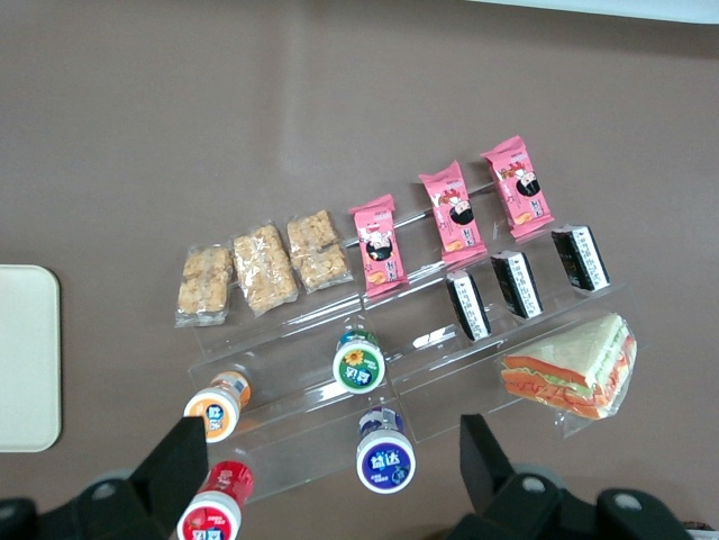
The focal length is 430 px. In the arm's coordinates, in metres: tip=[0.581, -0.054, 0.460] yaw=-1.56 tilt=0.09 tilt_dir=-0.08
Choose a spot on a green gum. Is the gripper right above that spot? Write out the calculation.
Green gum: at (360, 362)
Going straight down, the gripper lands at: (357, 296)
Error right in the picture ≈ 0.004 m
Error up in the picture ≈ -0.056 m
Picture right, in the arm's axes = (cos(yaw), sin(yaw)) = (cos(-1.56), sin(-1.56)) = (0.011, -1.000)
Picture up, in the arm's axes = (-sin(yaw), cos(yaw)) = (1.000, 0.011)
Move = error right · picture right + error up · picture up = 0.004 · (0.011, -1.000) + (-0.056) · (1.000, 0.011) = (-0.056, -0.005) m
Goal = tip + move = (0.581, -0.054) + (-0.056, -0.005) = (0.525, -0.059) m
Distance to move = √((-0.056)² + (-0.005)²) = 0.056 m
Lined up (within 0.02 m)? 0.056 ≥ 0.02, so no
